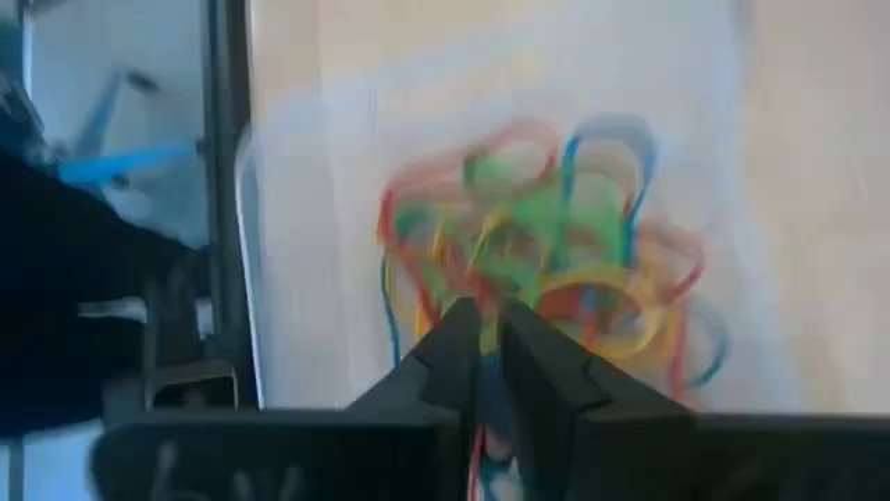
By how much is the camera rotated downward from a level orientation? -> ~71 degrees
